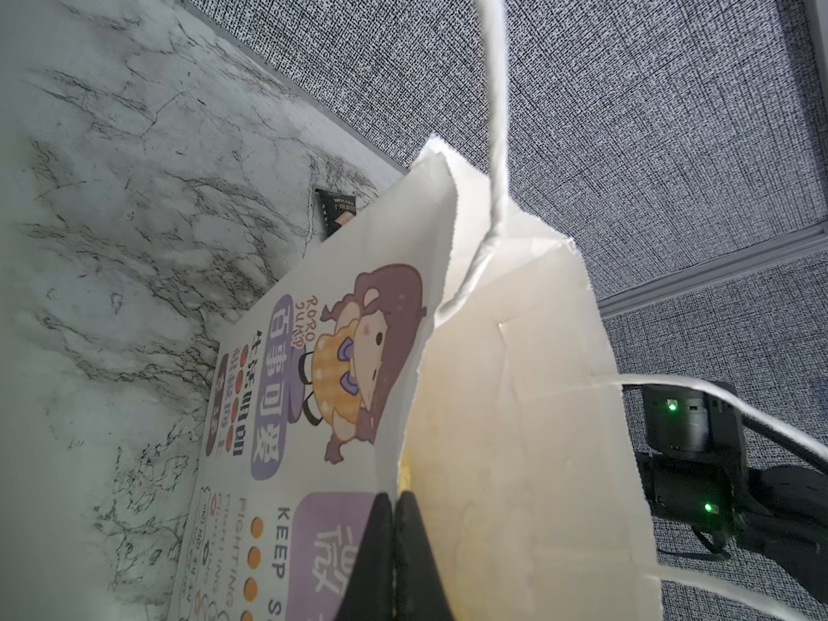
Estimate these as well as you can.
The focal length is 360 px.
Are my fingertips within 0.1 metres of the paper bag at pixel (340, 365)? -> yes
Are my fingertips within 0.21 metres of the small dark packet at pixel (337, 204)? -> no
